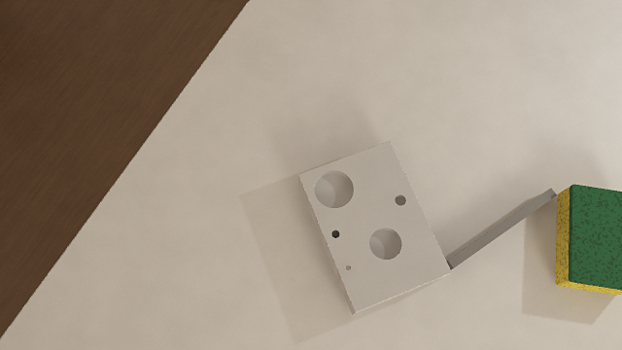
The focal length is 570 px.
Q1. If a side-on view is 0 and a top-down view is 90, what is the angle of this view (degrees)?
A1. 72

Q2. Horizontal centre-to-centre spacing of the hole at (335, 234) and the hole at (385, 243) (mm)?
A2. 50

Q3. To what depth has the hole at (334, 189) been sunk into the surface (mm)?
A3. 10

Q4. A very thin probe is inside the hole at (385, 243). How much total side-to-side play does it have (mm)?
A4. 32

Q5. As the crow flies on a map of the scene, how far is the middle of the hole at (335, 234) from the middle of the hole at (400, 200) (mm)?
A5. 75

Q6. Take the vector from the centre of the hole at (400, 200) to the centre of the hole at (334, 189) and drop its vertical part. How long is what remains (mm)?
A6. 68

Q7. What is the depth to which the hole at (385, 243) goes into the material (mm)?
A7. 10

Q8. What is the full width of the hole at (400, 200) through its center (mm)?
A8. 11

